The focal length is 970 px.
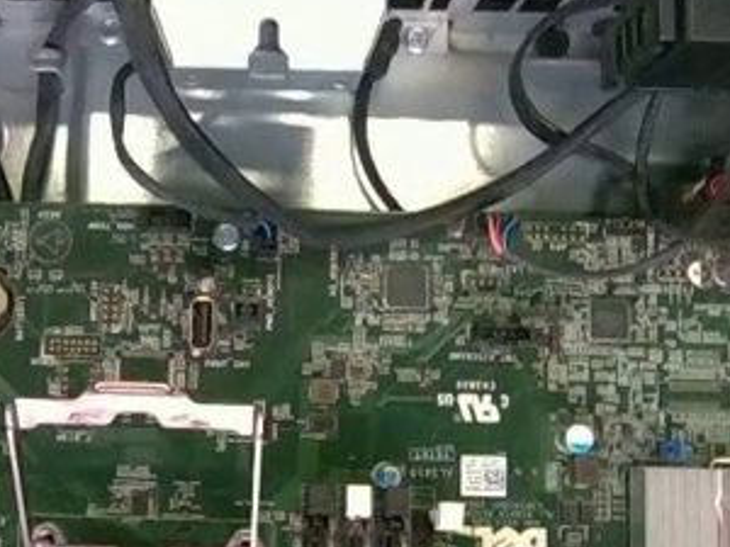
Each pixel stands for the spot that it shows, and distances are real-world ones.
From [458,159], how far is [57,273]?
0.125 m

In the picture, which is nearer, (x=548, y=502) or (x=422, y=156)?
(x=548, y=502)

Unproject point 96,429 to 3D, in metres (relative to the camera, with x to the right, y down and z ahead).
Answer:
(-0.075, 0.043, 0.261)

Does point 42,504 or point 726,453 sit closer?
point 42,504

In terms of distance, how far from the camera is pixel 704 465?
0.283m

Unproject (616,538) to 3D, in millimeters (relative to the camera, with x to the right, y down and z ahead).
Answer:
(70, 75, 278)

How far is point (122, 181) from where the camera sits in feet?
0.945

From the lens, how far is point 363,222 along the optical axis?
0.275m

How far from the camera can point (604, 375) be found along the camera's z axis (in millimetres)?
285

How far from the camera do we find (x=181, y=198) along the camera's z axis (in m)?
0.266

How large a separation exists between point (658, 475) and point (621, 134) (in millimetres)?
98

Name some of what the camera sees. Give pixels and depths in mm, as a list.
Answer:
- green motherboard (541,331): 285 mm

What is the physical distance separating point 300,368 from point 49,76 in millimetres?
118

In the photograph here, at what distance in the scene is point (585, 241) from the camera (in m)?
0.291

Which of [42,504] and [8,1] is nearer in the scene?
[42,504]

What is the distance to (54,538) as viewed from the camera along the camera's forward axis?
254 mm

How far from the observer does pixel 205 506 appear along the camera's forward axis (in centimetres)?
26.3

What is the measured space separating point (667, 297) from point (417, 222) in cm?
7.6
